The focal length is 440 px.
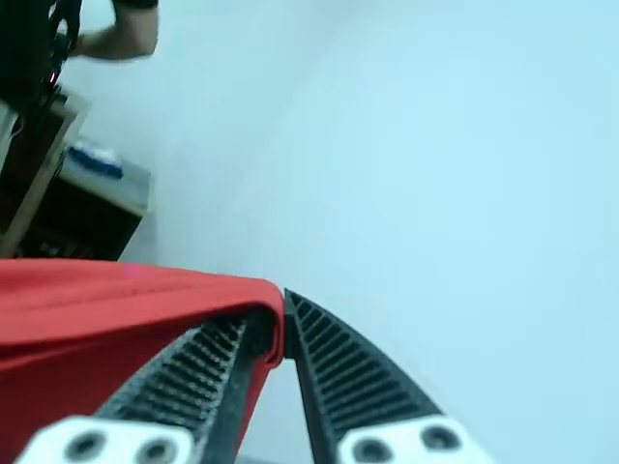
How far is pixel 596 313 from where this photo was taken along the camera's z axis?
0.656 metres

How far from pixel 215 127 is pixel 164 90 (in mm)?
271

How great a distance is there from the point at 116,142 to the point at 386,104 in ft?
2.958

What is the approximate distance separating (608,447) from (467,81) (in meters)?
0.699

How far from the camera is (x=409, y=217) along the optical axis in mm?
871

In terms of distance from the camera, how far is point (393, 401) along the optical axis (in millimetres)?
87

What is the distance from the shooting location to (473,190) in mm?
825

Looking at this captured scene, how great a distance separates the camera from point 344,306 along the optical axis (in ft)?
2.870

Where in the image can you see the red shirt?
[117, 309]

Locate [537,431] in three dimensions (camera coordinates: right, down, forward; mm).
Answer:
(338, 299, 639)

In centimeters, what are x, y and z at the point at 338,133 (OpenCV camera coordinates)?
(8.2, -22.1, 105.5)

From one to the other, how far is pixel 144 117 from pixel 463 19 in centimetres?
97.4

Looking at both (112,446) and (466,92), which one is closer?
(112,446)

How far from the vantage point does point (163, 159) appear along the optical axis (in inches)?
52.50

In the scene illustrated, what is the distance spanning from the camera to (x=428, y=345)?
29.96 inches

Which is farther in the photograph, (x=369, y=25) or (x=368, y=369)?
(x=369, y=25)

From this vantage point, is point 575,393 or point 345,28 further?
point 345,28

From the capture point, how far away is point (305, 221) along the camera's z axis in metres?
1.006
